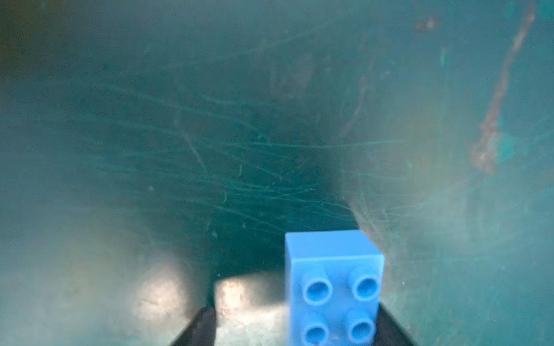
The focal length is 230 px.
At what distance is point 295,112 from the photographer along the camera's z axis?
80mm

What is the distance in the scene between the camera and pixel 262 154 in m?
0.083

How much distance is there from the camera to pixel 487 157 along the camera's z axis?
8.8 centimetres

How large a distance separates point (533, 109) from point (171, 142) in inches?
5.42

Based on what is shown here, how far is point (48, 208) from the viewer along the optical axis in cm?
8.4

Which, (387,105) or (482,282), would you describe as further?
(482,282)

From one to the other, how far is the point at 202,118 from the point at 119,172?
3.4 centimetres

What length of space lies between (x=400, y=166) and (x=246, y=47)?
7.0cm

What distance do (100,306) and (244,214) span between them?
6.8 cm

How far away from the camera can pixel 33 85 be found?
0.244ft

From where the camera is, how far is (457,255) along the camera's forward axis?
98 millimetres

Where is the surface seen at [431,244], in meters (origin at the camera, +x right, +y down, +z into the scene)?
(0.068, 0.029, 0.096)

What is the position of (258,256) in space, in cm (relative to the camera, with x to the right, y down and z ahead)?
(-0.7, 3.2, 9.2)

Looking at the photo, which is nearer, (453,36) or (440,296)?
(453,36)

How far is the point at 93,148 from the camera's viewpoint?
80 millimetres

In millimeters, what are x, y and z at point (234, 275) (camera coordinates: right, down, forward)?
(-17, 39, 94)

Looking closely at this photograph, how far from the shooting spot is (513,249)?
9.9cm

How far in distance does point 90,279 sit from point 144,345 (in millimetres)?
35

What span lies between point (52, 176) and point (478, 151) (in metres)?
0.157

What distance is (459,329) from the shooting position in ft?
0.355

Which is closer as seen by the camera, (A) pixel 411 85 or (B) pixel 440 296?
(A) pixel 411 85
